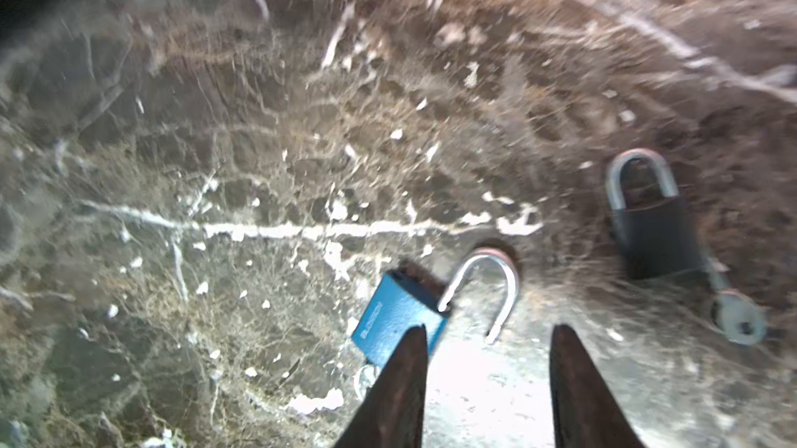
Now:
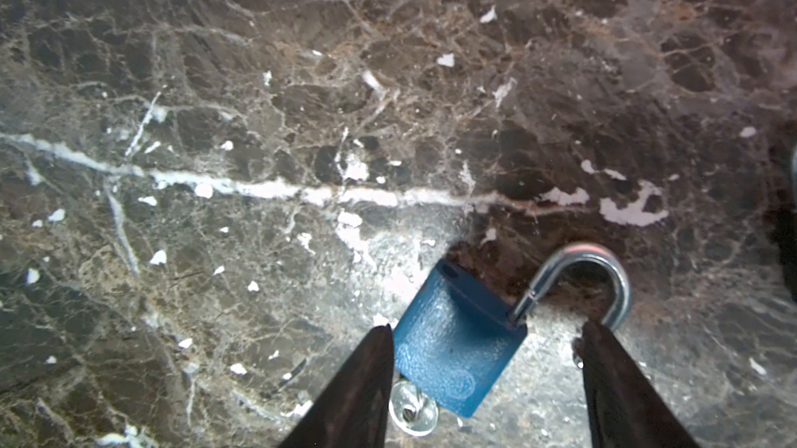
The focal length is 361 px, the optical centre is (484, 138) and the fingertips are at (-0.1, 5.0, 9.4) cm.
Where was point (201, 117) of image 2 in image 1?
[240, 184]
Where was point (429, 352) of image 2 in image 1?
[385, 340]
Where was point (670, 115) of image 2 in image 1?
[536, 158]
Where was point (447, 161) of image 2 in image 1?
[398, 200]
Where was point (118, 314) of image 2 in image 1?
[169, 335]
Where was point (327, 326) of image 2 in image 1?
[316, 331]
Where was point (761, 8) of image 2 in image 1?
[583, 87]
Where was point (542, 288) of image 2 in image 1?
[461, 284]
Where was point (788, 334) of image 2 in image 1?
[632, 307]
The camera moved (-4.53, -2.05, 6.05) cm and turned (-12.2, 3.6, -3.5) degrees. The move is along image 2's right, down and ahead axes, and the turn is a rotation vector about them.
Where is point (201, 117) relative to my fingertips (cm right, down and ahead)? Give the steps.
In image 1: (240, 184)
Lens distortion: small, but non-square pixels can throw off triangulation
Depth by eye ≈ 14.5 cm
Right of the camera = (x - centre x) × depth / focal length = (201 - 484) × 14.5 / 361 = -11.4 cm
Down from the camera = (y - centre y) × depth / focal length = (117 - 138) × 14.5 / 361 = -0.8 cm
From the fingertips = (right, down, depth) - fingertips = (-11.4, -0.8, 14.5) - (-0.1, 5.0, 9.4) = (-11.3, -5.8, 5.1) cm
Would the fingertips close on that exact spot? no
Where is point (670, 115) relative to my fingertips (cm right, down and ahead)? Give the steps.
In image 1: (536, 158)
Lens distortion: small
Corrected for the turn = (536, 158) rotated by (12.2, -3.6, 3.5) degrees = (514, 83)
Shift in x = 514 - 670 = -156 px
Pixels from centre = 514 - 484 = 30 px
Depth = (focal length × move right - pixels from centre × move ahead) / shift = (361 × (-4.53) - 30 × 6.05) / (-156) = (-1635.33 - 181.5) / (-156) = -1816.83 / (-156) = 11.6 cm
Right of the camera = (x - centre x) × depth / focal length = (670 - 484) × 11.6 / 361 = 6.0 cm
Down from the camera = (y - centre y) × depth / focal length = (115 - 138) × 11.6 / 361 = -0.7 cm
From the fingertips = (right, down, depth) - fingertips = (6.0, -0.7, 11.6) - (-0.1, 5.0, 9.4) = (6.1, -5.7, 2.2) cm
Would the fingertips close on that exact spot? no
